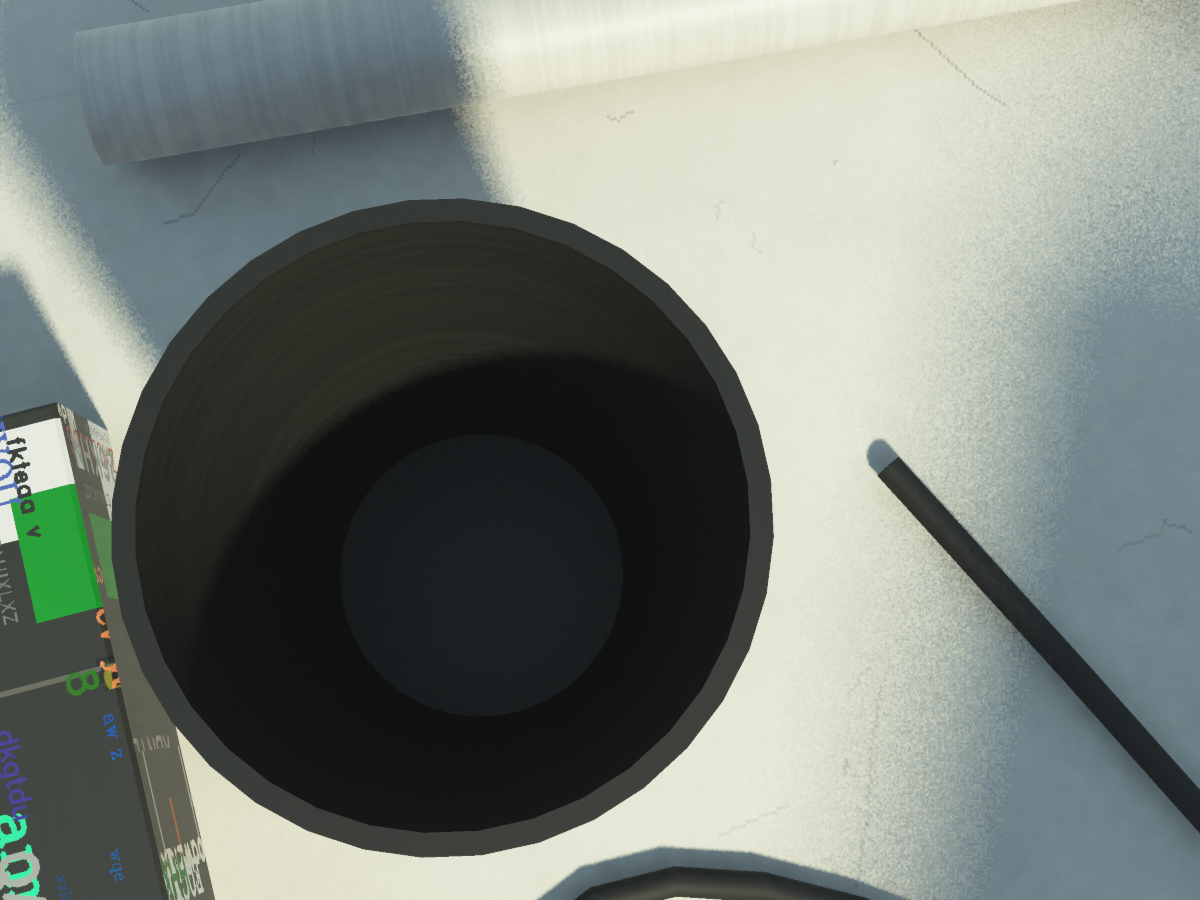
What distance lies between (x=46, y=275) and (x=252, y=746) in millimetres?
144

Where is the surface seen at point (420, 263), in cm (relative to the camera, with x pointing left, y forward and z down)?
(2.5, 23.8, -2.6)

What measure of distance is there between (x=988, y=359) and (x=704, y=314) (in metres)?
0.055

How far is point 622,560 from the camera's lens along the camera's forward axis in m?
0.322

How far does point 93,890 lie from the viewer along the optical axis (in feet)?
0.927

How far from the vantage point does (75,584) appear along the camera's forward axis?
28.9cm

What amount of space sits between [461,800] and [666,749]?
0.034m

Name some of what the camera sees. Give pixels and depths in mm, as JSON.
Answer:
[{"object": "cup", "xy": [442, 528], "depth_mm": 323}]

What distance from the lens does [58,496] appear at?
0.291 metres

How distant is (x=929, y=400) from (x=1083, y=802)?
0.263 feet

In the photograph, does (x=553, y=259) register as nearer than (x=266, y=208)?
Yes

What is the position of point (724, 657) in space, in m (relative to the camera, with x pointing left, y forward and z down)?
(-0.016, 0.217, 0.026)

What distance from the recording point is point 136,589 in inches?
8.53

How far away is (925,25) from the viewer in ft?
1.086

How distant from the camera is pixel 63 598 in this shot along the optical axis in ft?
0.947

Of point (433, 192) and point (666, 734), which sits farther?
point (433, 192)

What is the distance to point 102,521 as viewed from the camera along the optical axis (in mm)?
305

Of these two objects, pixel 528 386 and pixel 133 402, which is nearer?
pixel 528 386
